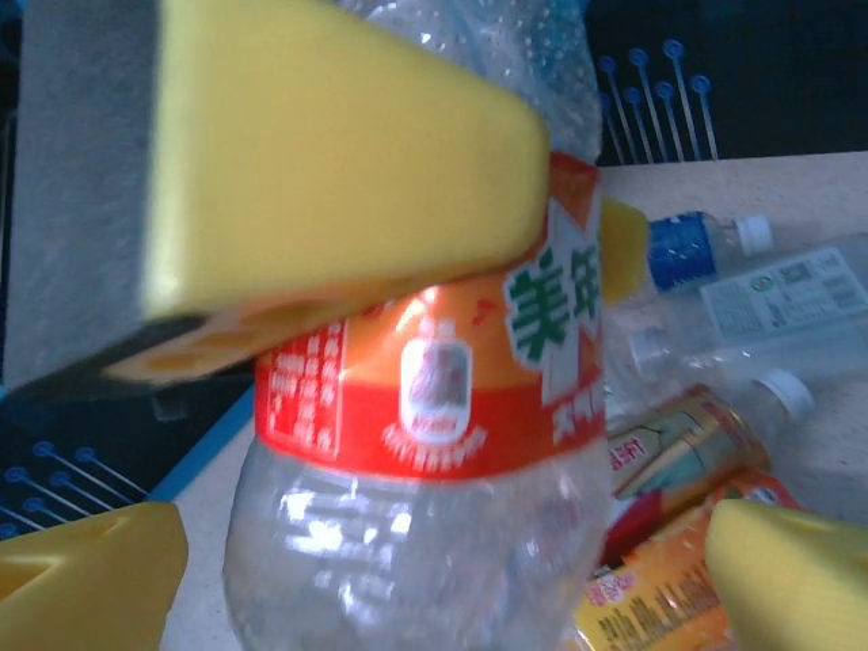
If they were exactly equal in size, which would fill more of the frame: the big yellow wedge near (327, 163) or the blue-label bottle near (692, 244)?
the big yellow wedge
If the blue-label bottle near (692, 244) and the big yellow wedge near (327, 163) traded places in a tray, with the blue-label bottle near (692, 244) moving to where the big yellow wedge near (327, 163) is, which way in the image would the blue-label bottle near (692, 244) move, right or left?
left
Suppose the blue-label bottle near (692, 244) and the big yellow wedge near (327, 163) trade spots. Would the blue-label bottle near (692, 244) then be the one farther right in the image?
no
